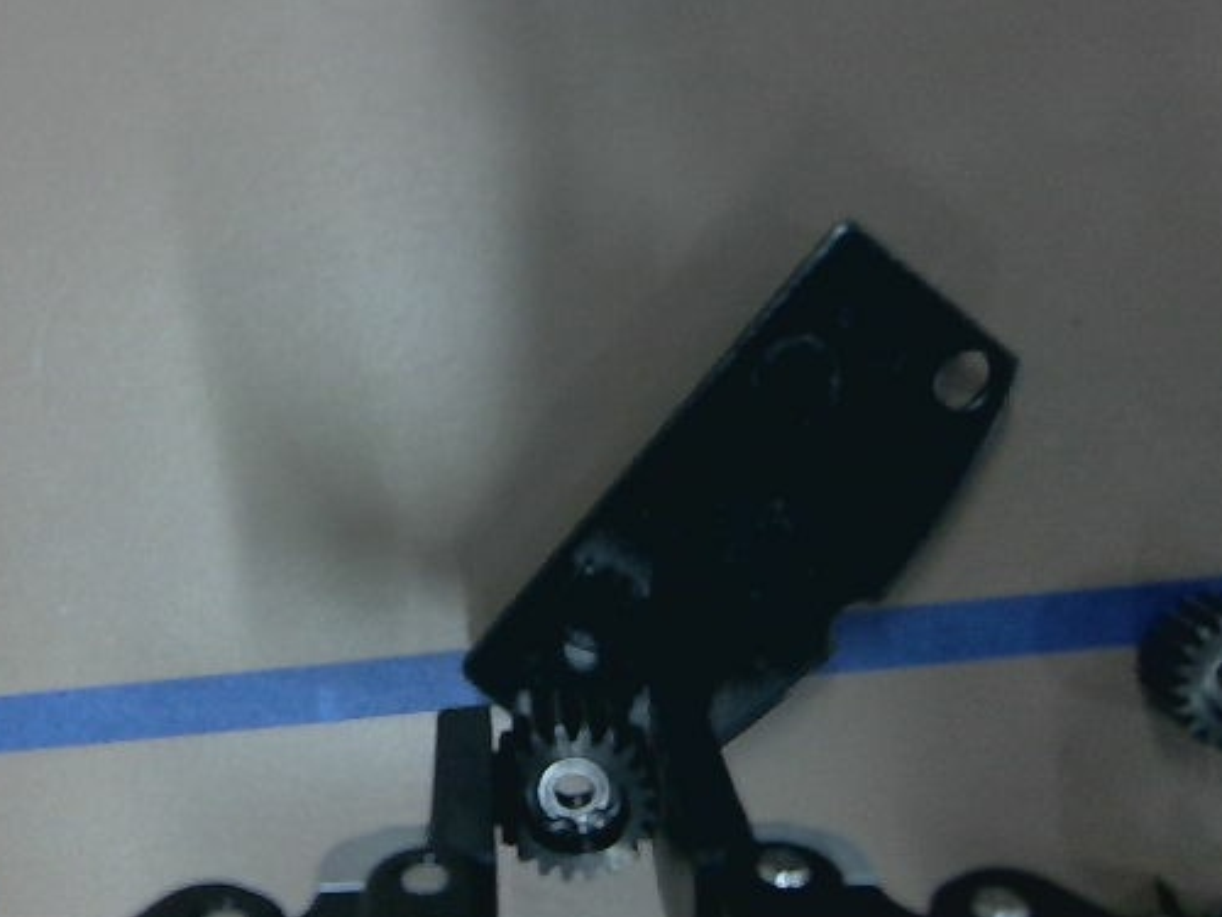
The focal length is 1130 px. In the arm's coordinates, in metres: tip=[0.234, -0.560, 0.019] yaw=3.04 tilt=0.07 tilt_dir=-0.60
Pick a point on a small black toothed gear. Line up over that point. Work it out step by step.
Small black toothed gear: at (1201, 646)
Where the gripper would land: (571, 778)
Gap right in the picture ~ 0.094 m
Gap up in the picture ~ 0.013 m
Picture right, in the arm's axes = (cos(yaw), sin(yaw)) = (cos(3.04), sin(3.04)) = (-0.995, 0.101)
Picture up, in the arm's axes = (-sin(yaw), cos(yaw)) = (-0.101, -0.995)
Move = gap right * picture right + gap up * picture up = 0.094 * (-0.995, 0.101) + 0.013 * (-0.101, -0.995) = (-0.095, -0.003) m
Target = tip + move = (0.234, -0.560) + (-0.095, -0.003) = (0.139, -0.563) m
Distance to move = sqrt((-0.095)**2 + (-0.003)**2) = 0.095 m
Lined up before the move (within 0.02 m)? 0.095 >= 0.02, so no
